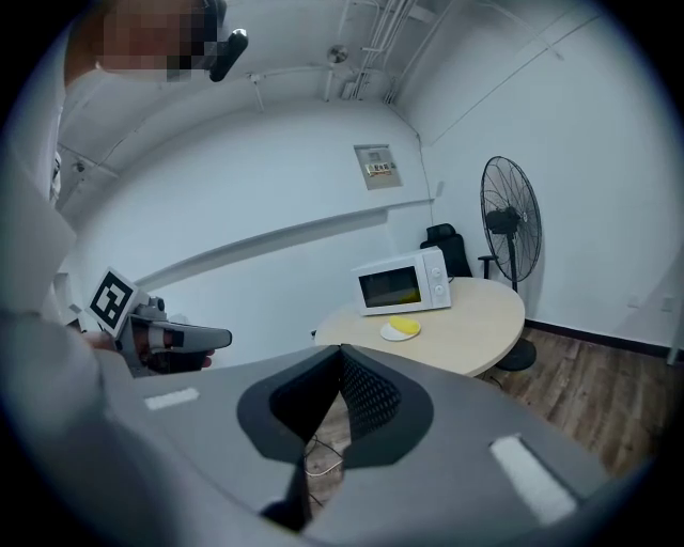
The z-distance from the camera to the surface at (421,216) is 1.8 m.
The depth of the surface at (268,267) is 1.5 m.
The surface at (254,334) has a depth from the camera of 1.5 m.
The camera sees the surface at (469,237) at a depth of 1.5 m.
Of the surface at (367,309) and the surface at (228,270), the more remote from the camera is the surface at (228,270).
